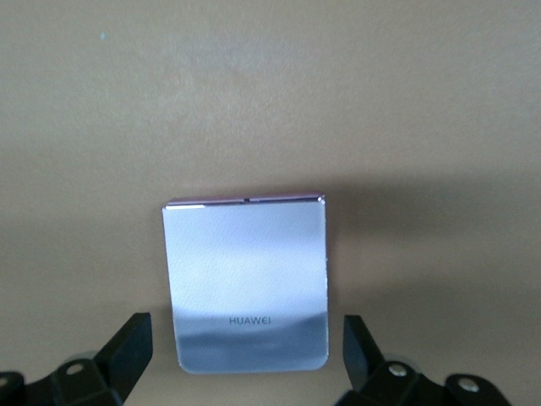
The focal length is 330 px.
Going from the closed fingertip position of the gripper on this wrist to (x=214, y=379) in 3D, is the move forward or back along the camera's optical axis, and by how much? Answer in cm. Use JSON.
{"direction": "forward", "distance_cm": 2.0}

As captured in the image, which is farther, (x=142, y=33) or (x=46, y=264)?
(x=46, y=264)

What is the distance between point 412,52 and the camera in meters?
0.151

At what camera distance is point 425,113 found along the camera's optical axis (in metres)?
0.155

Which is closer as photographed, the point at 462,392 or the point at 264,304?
the point at 462,392

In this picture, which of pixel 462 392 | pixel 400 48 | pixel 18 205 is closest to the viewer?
pixel 462 392

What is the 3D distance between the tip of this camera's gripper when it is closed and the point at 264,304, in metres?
0.016

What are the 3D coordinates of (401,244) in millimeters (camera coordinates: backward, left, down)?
(-165, -65, 20)

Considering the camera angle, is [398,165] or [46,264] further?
[46,264]

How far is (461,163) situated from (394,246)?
0.169ft

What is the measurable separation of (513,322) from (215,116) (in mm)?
184

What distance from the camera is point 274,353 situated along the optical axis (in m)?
0.159

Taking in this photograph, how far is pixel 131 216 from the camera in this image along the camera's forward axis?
17.3 cm

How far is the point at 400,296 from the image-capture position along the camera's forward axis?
0.169 m

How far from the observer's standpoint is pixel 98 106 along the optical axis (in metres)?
0.166

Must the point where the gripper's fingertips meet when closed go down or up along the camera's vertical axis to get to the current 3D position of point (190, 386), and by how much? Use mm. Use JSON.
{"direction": "down", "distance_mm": 44}

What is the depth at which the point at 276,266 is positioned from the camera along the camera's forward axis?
153 millimetres

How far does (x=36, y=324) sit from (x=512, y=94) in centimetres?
27.7

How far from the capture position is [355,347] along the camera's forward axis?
126 millimetres

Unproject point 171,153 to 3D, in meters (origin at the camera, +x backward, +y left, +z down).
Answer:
(-0.166, 0.052, -0.026)

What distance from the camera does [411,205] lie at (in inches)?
6.36

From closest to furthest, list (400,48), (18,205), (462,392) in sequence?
(462,392) < (400,48) < (18,205)

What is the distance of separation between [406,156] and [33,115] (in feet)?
0.627

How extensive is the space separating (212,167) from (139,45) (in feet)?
0.228

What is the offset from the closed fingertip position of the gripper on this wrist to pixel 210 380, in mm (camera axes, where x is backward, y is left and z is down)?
(-20, 24, 40)

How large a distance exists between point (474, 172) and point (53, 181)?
0.707 feet

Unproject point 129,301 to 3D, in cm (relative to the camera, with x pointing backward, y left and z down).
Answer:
(-18.0, 7.9, 5.4)
